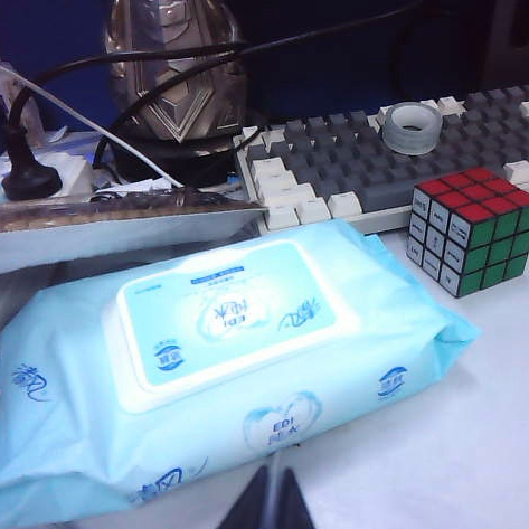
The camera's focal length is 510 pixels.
- What's the horizontal offset of the light-blue wipes packet from the tool tip in this view?
A. 36 millimeters to the left
B. 36 millimeters to the right
- A.
